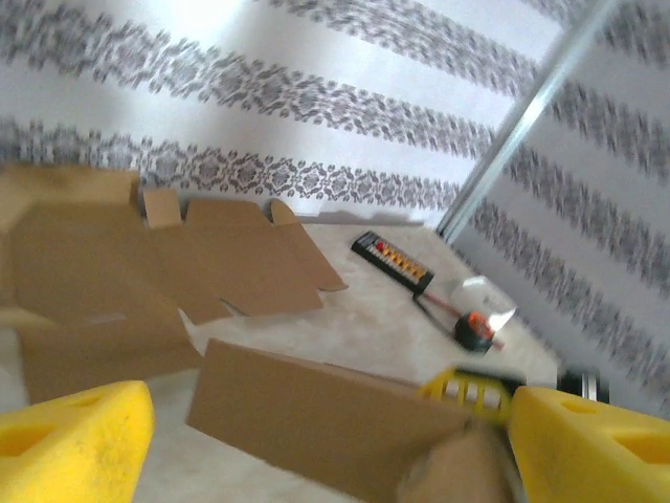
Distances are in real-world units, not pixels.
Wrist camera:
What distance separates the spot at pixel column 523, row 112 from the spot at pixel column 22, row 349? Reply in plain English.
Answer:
~0.869 m
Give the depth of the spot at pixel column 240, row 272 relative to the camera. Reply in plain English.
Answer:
Its depth is about 0.557 m.
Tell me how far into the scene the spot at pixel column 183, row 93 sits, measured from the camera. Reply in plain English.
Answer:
0.519 m from the camera.
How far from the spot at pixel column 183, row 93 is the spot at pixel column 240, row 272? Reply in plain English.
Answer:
My estimate is 0.240 m.
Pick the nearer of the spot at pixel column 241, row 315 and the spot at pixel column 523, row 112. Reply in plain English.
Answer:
That would be the spot at pixel column 241, row 315.
